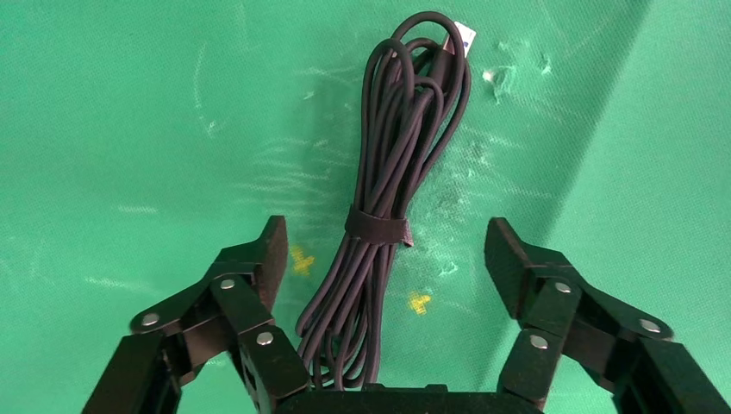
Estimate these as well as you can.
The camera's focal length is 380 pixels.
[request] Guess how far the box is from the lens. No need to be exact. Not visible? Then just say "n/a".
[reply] n/a
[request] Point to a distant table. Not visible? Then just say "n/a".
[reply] n/a
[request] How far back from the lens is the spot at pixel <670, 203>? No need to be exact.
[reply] The camera is 6 in from the spot at pixel <670, 203>.
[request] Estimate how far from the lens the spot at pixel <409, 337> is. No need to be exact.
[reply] Maybe 6 in.
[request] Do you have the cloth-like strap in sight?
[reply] Yes
